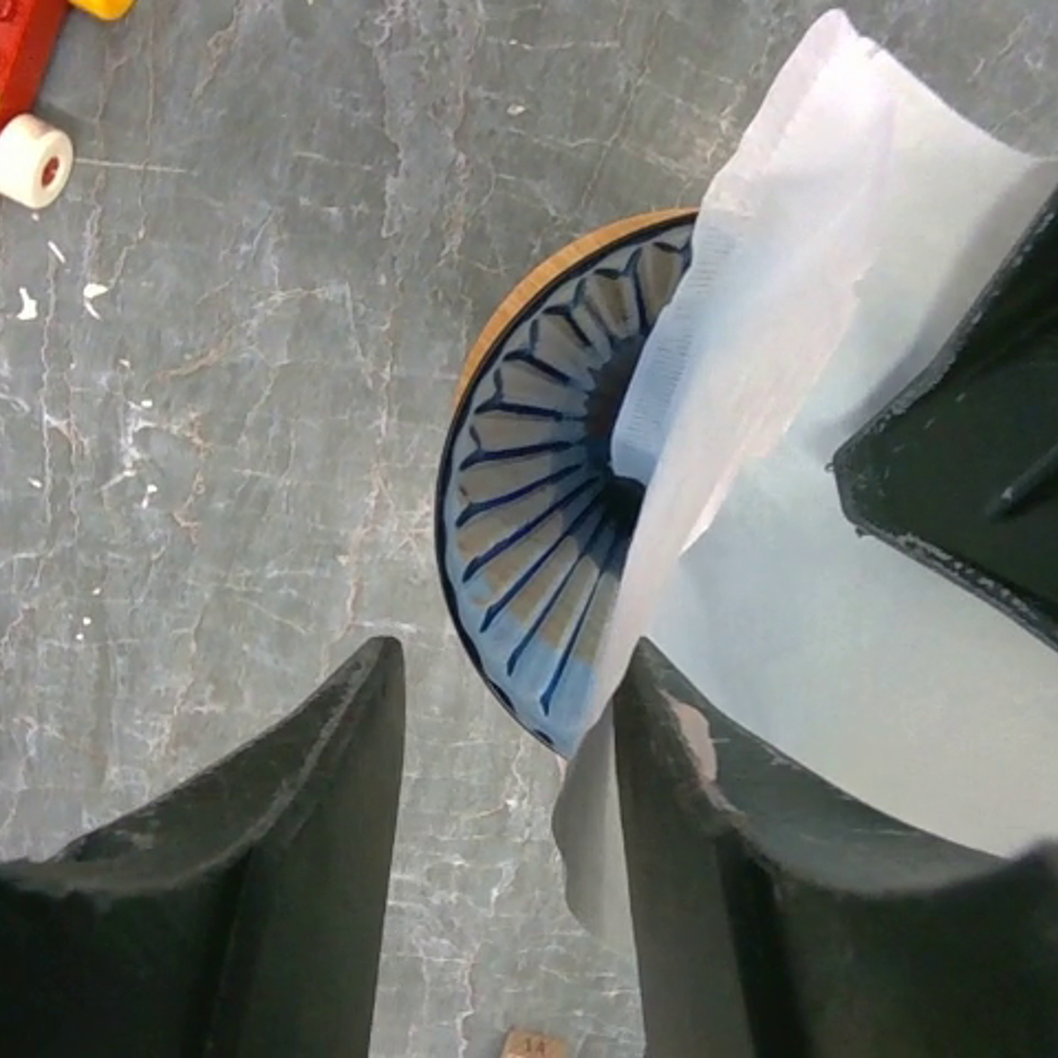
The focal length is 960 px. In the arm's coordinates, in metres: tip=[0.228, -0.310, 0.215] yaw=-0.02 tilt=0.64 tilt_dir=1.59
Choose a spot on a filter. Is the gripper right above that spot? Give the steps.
Filter: pixel (805, 505)
Spot straight below the gripper: (507, 629)
Offset right in the picture ≈ 0.048 m
Offset up in the picture ≈ 0.022 m
Picture right, in the arm's axes = (cos(yaw), sin(yaw)) = (cos(-0.02), sin(-0.02)) = (1.000, -0.020)
Picture up, in the arm's axes = (-sin(yaw), cos(yaw)) = (0.020, 1.000)
Move = offset right × picture right + offset up × picture up = 0.048 × (1.000, -0.020) + 0.022 × (0.020, 1.000) = (0.048, 0.021) m
Goal = tip + move = (0.228, -0.310) + (0.048, 0.021) = (0.276, -0.289) m
Distance to move = √(0.048² + 0.021²) = 0.052 m
Lined up (within 0.02 m)? 0.052 ≥ 0.02, so no
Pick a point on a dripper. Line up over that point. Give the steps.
Dripper: pixel (538, 505)
Spot straight below the gripper: (507, 629)
Offset right in the picture ≈ 0.006 m
Offset up in the picture ≈ 0.017 m
Picture right, in the arm's axes = (cos(yaw), sin(yaw)) = (cos(-0.02), sin(-0.02)) = (1.000, -0.020)
Picture up, in the arm's axes = (-sin(yaw), cos(yaw)) = (0.020, 1.000)
Move = offset right × picture right + offset up × picture up = 0.006 × (1.000, -0.020) + 0.017 × (0.020, 1.000) = (0.006, 0.017) m
Goal = tip + move = (0.228, -0.310) + (0.006, 0.017) = (0.234, -0.293) m
Distance to move = √(0.006² + 0.017²) = 0.018 m
Lined up already (within 0.02 m)? 0.018 < 0.02, so yes
